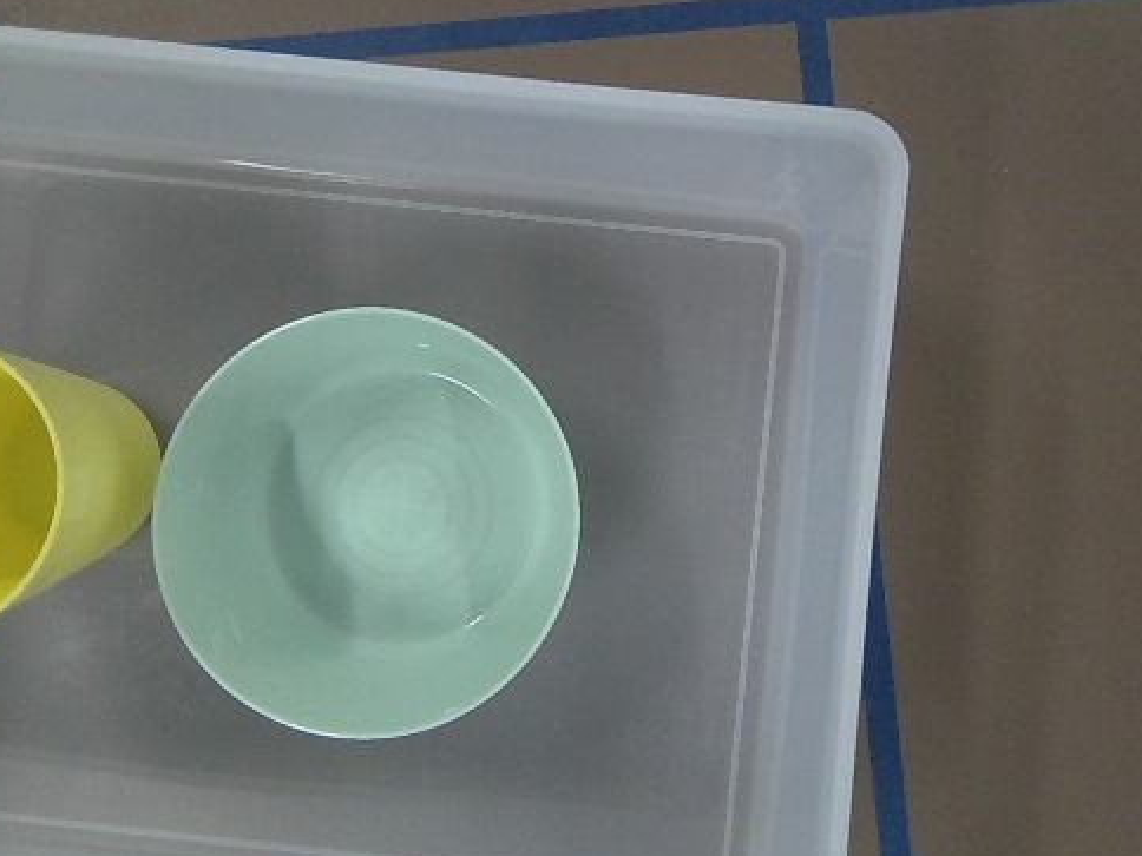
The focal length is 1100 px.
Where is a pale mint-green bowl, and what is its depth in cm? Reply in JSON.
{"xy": [369, 522], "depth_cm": 35.3}
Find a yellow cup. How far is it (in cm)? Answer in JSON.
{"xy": [27, 465], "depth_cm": 34.9}
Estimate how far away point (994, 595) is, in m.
0.351
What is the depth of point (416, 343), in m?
0.332
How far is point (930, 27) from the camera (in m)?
0.366
